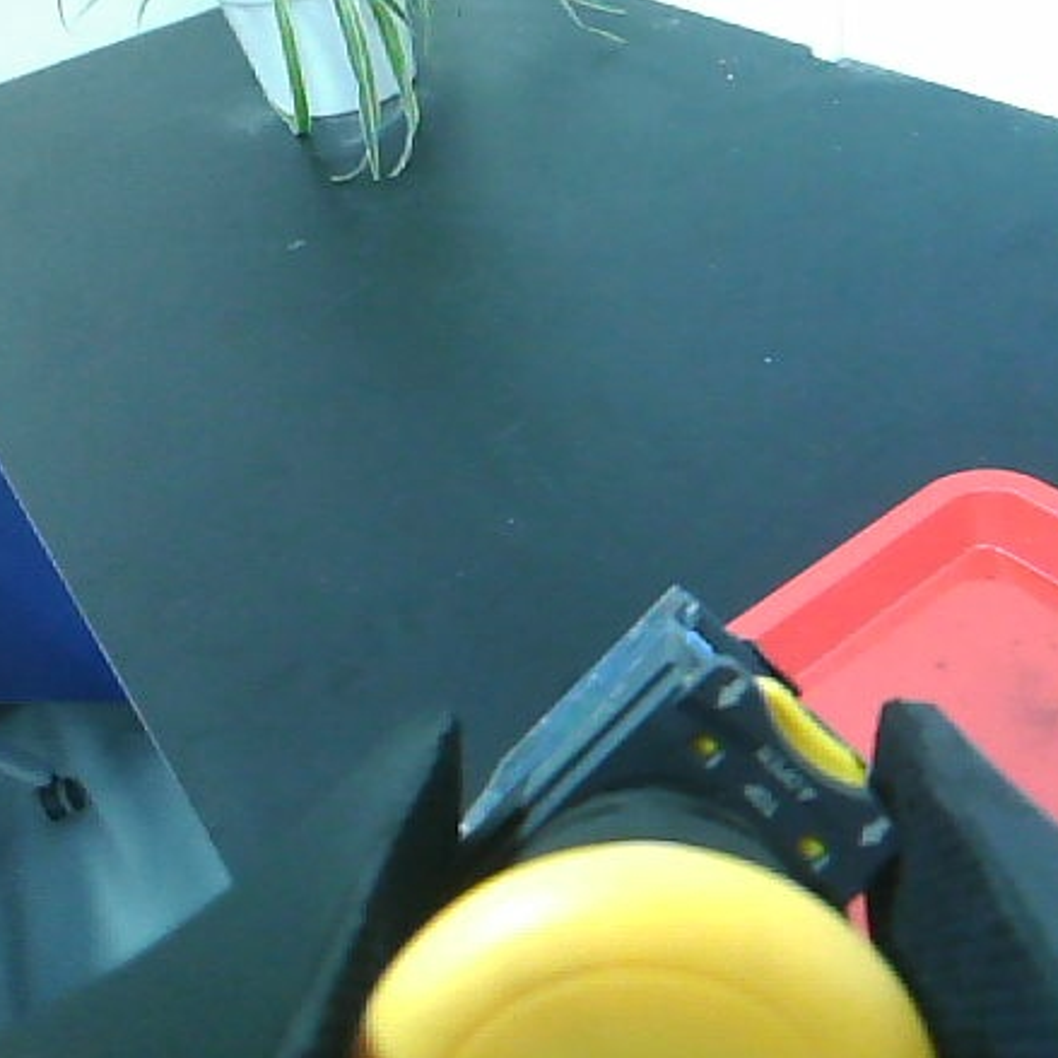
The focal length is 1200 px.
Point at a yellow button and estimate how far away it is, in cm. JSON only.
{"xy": [825, 753], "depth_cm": 11.8}
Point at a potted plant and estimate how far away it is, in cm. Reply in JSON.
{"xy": [321, 25], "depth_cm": 101.9}
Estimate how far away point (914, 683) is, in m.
0.507
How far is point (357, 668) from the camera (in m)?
0.566
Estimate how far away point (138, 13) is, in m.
1.346
